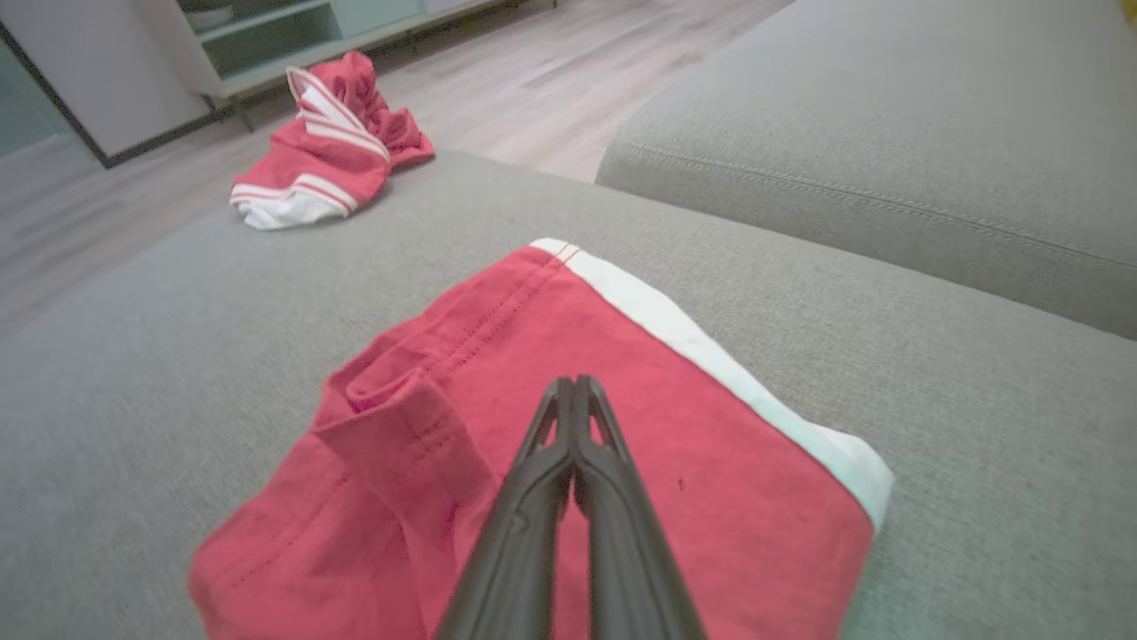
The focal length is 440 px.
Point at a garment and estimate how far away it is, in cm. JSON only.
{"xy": [349, 139], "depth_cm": 35.9}
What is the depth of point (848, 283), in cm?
24.4
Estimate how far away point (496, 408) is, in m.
0.137
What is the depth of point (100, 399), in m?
0.244
